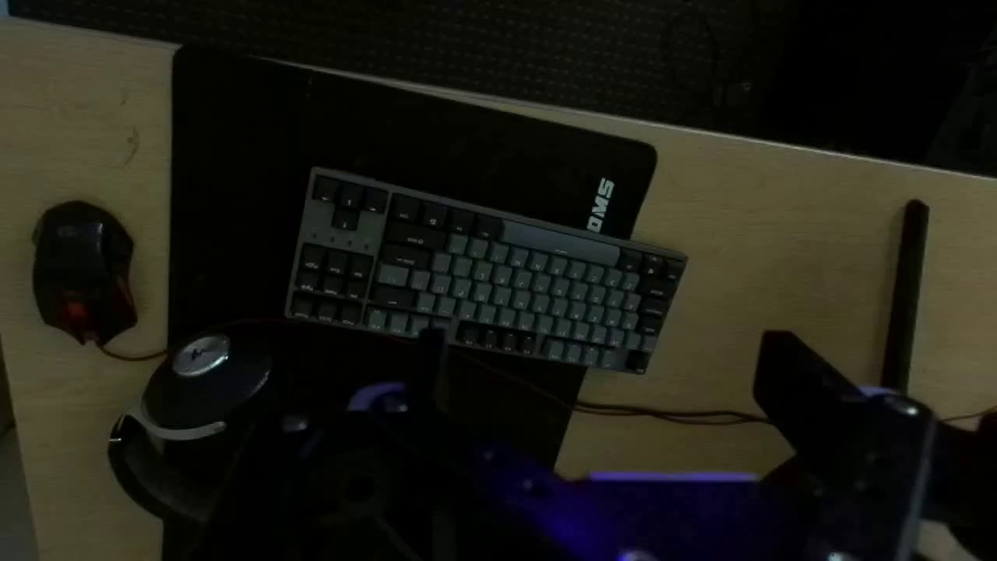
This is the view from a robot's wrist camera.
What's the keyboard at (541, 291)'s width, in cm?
13.4

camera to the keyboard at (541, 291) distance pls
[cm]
53.5

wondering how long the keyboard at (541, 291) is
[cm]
35.5

